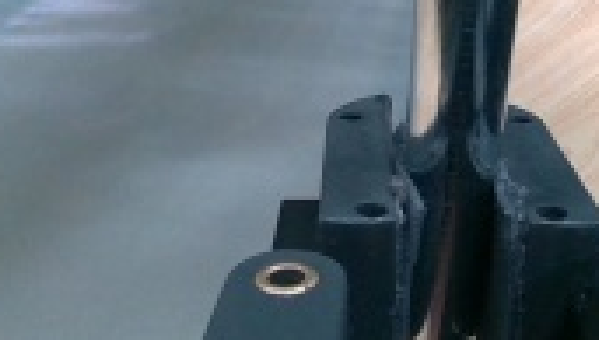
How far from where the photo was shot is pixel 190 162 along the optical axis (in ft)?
0.979

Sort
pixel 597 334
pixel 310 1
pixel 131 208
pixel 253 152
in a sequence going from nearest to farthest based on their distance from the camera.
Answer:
pixel 597 334 < pixel 131 208 < pixel 253 152 < pixel 310 1

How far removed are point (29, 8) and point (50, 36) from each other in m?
0.045

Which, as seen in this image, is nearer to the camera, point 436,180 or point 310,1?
point 436,180

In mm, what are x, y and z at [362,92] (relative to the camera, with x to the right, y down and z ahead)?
(30, -36, 351)

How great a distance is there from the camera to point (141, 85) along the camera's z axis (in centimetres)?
35.2

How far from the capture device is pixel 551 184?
0.272ft

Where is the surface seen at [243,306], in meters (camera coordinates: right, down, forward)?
(-0.005, 0.012, 0.069)

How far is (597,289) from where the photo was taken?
0.072 metres

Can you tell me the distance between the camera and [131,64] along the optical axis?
0.371m

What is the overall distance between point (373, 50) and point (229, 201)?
150 millimetres

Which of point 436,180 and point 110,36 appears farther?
point 110,36

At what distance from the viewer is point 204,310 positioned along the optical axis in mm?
232

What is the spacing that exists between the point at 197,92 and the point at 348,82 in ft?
0.232

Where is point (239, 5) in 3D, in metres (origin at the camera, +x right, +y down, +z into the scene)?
(-0.034, -0.097, 0.442)

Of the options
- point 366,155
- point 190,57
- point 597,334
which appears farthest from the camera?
point 190,57

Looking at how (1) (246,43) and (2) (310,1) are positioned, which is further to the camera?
(2) (310,1)

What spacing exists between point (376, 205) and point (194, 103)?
26.5cm

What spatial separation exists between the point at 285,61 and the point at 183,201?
125 millimetres

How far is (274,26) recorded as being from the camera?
416 millimetres

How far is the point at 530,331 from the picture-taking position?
0.079 metres

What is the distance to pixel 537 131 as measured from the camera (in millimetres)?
96

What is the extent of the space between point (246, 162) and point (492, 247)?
8.61 inches
